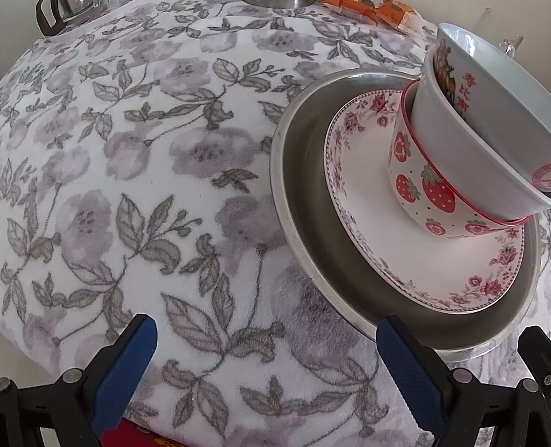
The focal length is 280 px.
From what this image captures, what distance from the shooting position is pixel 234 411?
0.518 ft

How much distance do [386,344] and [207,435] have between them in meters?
0.144

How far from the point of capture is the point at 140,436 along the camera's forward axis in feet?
0.462

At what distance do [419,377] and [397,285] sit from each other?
72 mm

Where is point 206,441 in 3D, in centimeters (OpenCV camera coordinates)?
(-4.7, 15.2, 14.7)

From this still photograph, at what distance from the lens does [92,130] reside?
0.242m

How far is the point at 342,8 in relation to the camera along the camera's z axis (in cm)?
33.0

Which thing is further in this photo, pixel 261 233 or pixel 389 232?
pixel 261 233

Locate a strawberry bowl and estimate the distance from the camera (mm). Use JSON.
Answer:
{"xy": [417, 191], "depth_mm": 145}

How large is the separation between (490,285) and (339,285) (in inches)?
4.72

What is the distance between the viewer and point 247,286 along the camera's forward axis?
192 millimetres

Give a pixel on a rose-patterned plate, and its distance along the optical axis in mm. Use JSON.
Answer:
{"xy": [362, 218], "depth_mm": 175}

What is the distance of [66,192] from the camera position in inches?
8.41

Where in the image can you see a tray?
(97,14)

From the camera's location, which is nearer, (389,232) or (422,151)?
(422,151)

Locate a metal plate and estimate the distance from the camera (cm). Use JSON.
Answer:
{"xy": [303, 218], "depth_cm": 15.3}

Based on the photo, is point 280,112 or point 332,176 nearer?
point 332,176

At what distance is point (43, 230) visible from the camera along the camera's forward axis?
199 millimetres

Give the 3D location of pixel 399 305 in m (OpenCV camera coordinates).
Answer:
(0.070, 0.045, 0.142)

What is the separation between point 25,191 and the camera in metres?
0.213

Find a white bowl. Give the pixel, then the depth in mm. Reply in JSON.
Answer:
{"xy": [439, 109], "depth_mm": 103}

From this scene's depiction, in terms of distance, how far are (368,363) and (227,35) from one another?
38.9 cm
